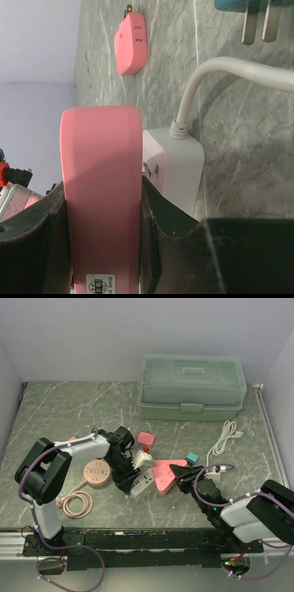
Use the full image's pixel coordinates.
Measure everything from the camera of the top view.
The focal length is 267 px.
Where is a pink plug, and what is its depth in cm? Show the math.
Position in the image: (102, 154)
Edges: (66, 199), (141, 199)
Size in pixels = 141 - 66 = 75 px
Physical size ≈ 2.9 cm
Depth = focal length × physical size / size in pixels = 267 × 2.9 / 75 = 10.3 cm
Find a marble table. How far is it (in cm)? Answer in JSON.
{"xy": [236, 159], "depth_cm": 15.8}
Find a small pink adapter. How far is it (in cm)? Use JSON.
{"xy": [131, 42], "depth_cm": 27.3}
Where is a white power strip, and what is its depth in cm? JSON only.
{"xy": [170, 166], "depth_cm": 18.5}
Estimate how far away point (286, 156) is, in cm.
12.4
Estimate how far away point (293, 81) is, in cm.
8.9
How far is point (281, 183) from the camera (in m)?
0.128
